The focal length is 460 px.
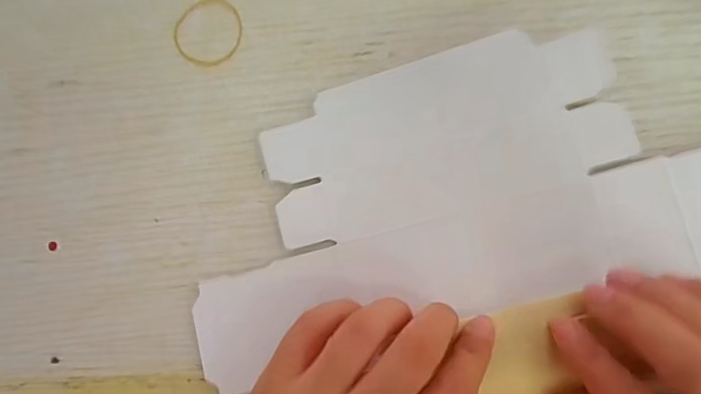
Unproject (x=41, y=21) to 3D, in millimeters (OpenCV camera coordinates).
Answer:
(-166, -94, 254)

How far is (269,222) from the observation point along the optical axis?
21.5 centimetres

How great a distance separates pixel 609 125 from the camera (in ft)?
0.657

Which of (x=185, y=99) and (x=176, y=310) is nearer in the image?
(x=176, y=310)

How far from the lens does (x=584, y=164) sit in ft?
0.658

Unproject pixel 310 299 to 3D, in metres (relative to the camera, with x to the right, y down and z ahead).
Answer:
(-0.018, 0.045, 0.203)

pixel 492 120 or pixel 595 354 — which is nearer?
pixel 595 354

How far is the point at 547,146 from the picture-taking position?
202mm

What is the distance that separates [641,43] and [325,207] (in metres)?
0.163

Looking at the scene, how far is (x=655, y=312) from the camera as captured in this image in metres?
0.156

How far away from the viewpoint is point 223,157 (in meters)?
0.227

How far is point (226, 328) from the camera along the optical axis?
0.204 meters

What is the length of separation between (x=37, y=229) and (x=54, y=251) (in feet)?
0.054

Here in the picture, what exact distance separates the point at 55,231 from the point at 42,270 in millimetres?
20

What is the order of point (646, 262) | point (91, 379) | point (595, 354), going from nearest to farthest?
1. point (595, 354)
2. point (646, 262)
3. point (91, 379)

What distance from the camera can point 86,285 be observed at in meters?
0.225

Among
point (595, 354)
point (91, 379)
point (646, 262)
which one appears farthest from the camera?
point (91, 379)

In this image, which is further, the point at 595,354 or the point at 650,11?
the point at 650,11

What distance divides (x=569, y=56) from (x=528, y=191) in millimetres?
61

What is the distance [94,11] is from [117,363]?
0.182m

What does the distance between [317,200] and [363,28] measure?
0.089 metres

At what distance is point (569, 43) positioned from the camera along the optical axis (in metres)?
0.204

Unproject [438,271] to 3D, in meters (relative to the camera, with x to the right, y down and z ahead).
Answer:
(0.039, 0.033, 0.203)
